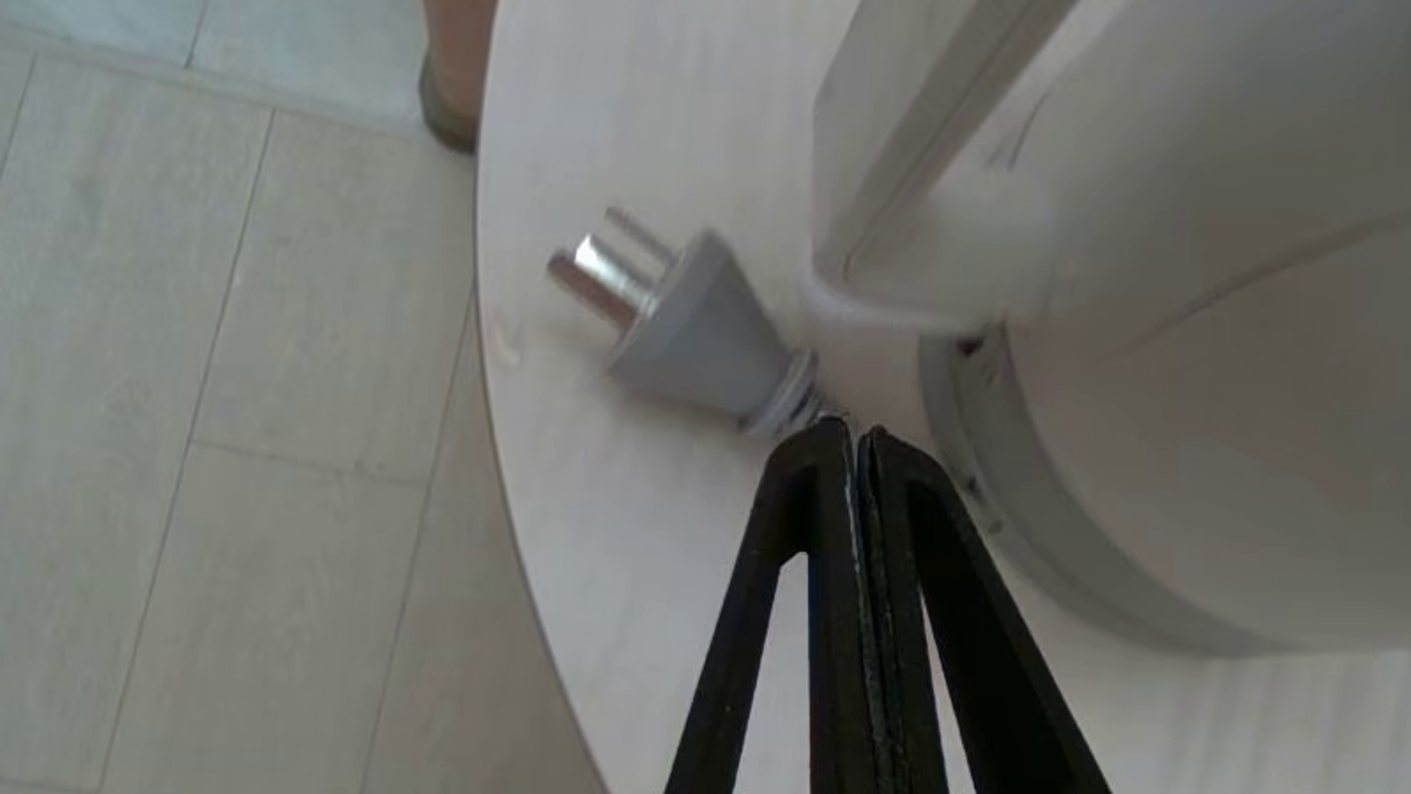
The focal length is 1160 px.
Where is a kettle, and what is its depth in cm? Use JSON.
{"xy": [1351, 165], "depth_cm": 14.0}
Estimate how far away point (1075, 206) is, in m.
0.19
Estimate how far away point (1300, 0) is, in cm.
14.4
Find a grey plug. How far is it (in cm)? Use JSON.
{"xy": [706, 356], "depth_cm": 24.1}
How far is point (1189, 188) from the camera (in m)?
0.17
